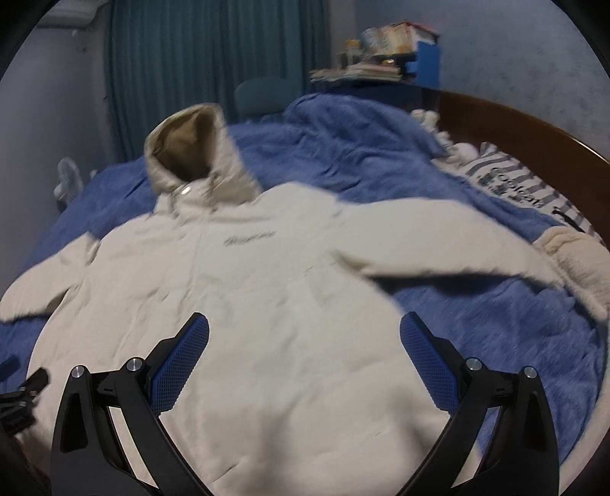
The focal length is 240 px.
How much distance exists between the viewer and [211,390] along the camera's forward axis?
17.5cm

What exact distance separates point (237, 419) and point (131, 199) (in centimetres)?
64.5

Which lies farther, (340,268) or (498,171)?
(498,171)

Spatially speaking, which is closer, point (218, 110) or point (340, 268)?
point (340, 268)

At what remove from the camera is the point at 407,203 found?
38.3cm

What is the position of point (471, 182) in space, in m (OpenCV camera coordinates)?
(0.547, -0.228, 0.620)

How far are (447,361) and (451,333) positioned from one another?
0.203m

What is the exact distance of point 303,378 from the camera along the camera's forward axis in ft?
0.623

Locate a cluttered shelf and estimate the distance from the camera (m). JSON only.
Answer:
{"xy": [385, 57], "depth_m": 1.065}

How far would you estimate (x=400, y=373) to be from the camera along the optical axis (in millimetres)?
173

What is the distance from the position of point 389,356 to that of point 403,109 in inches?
54.70

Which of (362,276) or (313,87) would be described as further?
(313,87)

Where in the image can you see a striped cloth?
(515, 187)

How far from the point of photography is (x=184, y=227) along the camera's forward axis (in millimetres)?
422

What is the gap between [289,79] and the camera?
1.767m

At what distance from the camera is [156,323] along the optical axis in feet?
0.795

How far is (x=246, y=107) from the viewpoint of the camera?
1.179 metres

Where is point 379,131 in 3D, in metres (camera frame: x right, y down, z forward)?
(0.235, -0.382, 0.662)

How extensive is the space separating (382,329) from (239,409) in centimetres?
15.4
